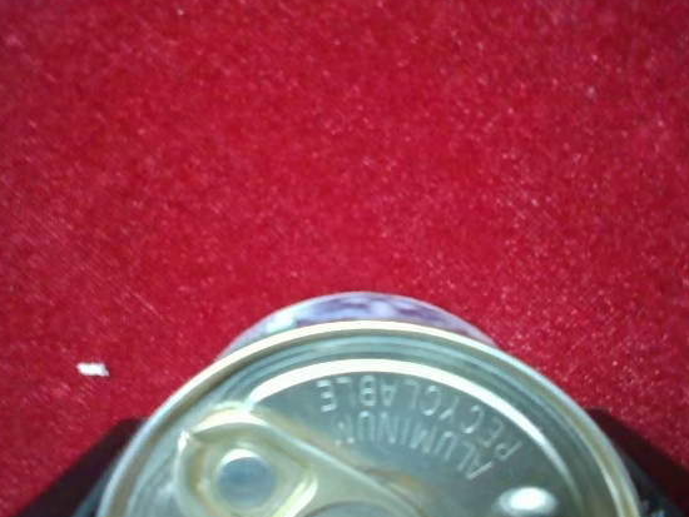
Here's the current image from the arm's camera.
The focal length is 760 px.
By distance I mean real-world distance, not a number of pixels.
Next, the distance between point (546, 408) and point (176, 188).
Answer:
Roughly 2.7in in a straight line.
If I'm looking through this camera, how far away is point (546, 408)?
Answer:
Looks like 3.4in.
Can you tell how far point (655, 53) is from the camera?
Answer:
About 4.7in from the camera.
Give the depth of point (176, 188) relative to the camera.
Answer:
Looks like 4.8in.
Estimate the depth separation of point (181, 164) relative to point (357, 396).
Answer:
Something like 1.4in.
